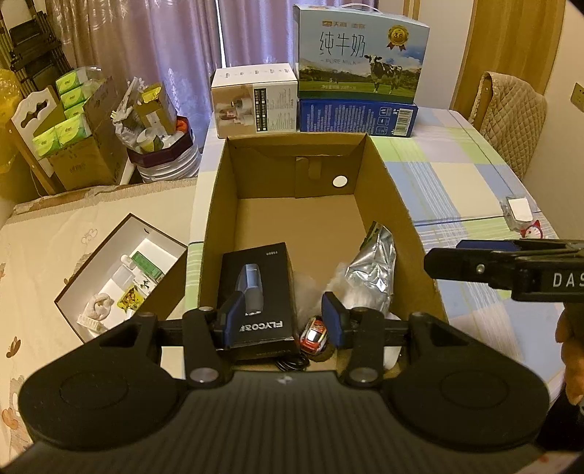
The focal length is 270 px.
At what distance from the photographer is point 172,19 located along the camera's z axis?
3.384 feet

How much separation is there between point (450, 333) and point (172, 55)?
1.67 meters

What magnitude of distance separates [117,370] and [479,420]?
87mm

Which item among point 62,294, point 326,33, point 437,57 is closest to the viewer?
point 326,33

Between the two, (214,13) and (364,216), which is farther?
(214,13)

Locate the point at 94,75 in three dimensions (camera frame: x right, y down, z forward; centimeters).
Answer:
(-89.3, -72.8, 88.4)

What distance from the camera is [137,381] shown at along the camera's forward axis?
0.05 meters

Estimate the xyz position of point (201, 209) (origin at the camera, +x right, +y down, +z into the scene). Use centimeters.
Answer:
(-14.3, -3.5, 45.2)

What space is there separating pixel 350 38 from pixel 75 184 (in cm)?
113.2

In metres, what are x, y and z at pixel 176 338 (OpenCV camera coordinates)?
(-0.040, 0.040, 0.090)

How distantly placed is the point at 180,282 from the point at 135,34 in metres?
1.42

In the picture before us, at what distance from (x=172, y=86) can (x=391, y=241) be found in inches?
61.89

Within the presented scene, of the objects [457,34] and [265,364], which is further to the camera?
[457,34]

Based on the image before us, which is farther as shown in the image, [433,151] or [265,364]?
[433,151]

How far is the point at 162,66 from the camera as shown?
124.6 cm

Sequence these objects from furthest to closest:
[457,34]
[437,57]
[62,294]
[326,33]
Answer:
[437,57] > [457,34] > [62,294] > [326,33]

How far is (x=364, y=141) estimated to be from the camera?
0.38 metres

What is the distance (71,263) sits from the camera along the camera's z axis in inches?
27.37

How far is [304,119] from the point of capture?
560mm

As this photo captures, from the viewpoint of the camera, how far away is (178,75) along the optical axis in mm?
1311

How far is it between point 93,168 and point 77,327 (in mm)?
664

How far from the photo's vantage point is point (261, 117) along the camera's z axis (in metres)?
0.56

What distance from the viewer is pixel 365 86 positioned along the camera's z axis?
501mm
